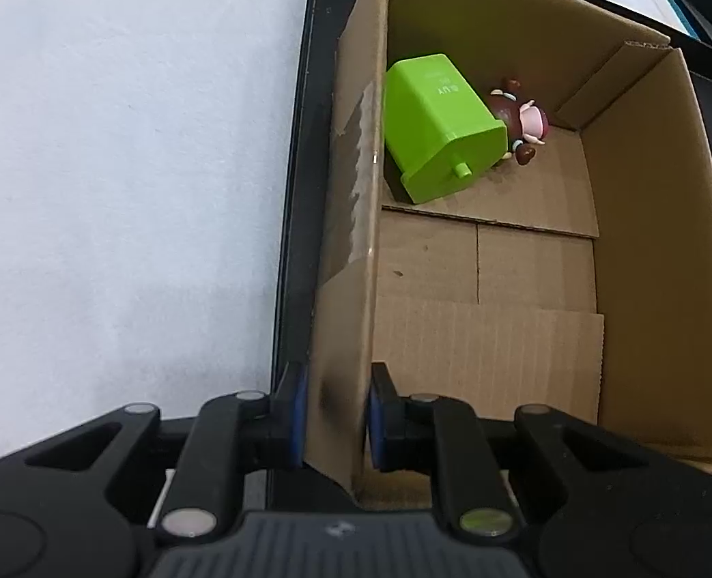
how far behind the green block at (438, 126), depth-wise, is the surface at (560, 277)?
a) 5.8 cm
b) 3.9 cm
a
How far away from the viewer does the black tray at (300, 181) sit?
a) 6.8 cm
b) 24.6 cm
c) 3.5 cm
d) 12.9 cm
b
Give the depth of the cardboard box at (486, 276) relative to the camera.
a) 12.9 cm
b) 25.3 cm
b
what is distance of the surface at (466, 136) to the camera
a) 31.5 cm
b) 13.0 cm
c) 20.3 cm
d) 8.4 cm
c
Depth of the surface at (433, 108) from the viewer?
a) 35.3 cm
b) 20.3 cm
b
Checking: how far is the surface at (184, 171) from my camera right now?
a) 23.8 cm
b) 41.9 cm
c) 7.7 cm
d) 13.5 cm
a
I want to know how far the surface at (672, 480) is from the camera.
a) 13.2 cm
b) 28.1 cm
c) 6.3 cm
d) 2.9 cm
c
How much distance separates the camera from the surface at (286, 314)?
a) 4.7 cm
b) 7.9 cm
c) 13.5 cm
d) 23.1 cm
d
